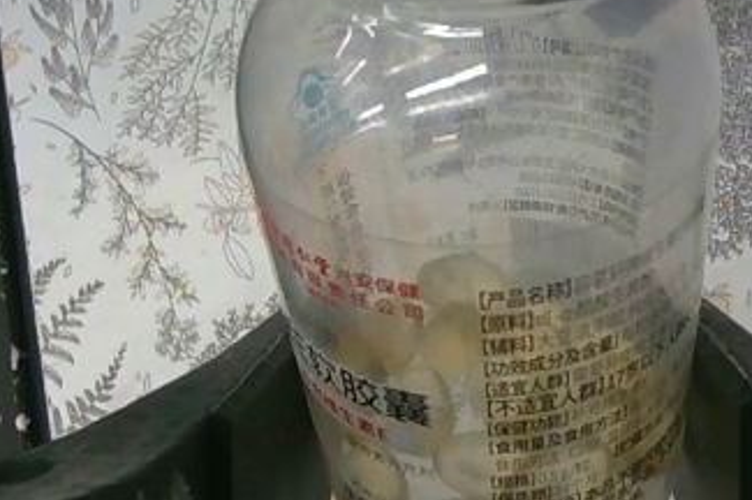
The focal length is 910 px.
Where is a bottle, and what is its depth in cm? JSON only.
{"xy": [480, 79], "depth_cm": 7.5}
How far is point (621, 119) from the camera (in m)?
0.080
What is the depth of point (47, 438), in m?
0.353
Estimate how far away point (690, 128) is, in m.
0.087
